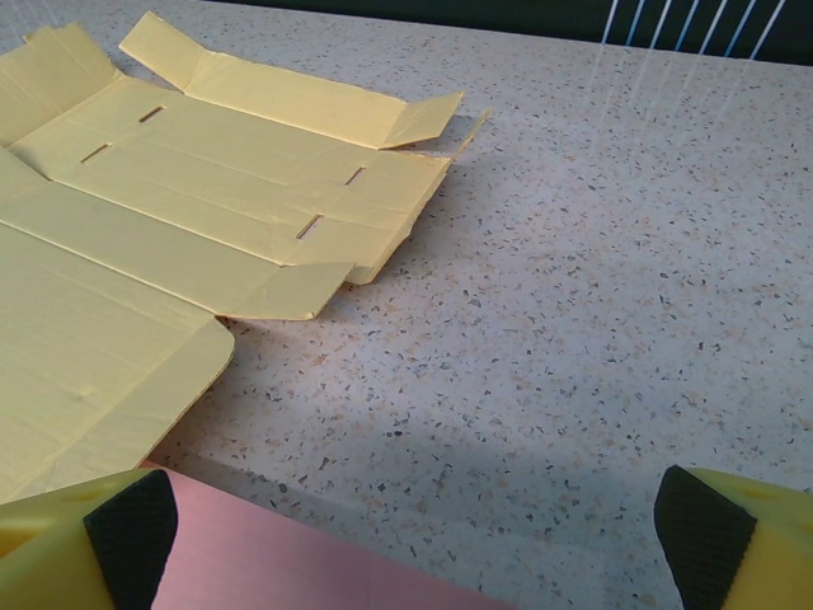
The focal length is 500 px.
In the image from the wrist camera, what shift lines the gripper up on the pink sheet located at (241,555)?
Left: 5.3 cm / down: 6.4 cm.
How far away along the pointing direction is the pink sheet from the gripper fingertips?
3.5 cm.
